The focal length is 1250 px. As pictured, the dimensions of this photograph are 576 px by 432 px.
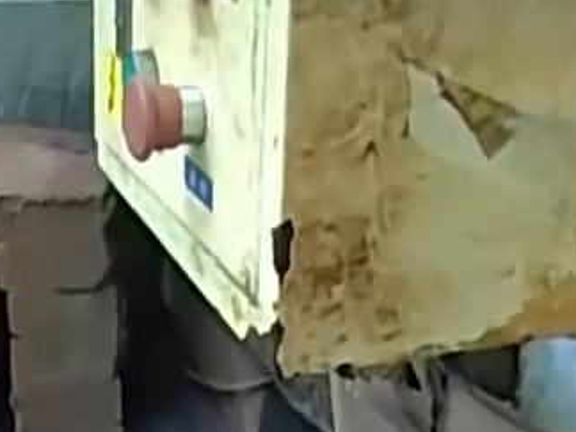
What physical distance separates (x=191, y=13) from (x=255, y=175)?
0.347ft

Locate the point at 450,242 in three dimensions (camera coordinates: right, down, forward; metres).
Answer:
(0.068, 0.011, 0.536)

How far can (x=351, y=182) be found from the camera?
50.6 centimetres

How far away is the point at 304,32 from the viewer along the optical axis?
1.604 ft

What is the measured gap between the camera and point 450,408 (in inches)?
27.66

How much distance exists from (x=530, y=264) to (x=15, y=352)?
1.861 metres

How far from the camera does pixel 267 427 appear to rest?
2283mm

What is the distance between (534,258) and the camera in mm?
552

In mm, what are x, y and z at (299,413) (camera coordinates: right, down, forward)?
(20, 348, 2222)

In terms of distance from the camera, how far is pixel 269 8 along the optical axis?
500 mm

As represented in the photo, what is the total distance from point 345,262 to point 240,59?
99 mm

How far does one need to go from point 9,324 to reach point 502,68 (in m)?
1.802

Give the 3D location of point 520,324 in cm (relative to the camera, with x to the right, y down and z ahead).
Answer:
(10.2, 4.8, 56.5)

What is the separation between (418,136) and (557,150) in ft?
0.215

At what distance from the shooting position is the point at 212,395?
2.320m

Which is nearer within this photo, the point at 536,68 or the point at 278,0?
the point at 278,0

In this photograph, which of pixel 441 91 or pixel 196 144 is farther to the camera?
pixel 196 144

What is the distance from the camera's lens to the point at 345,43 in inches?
19.29

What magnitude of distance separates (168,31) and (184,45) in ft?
0.077

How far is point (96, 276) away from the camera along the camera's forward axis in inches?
88.92

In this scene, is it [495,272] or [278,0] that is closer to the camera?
[278,0]
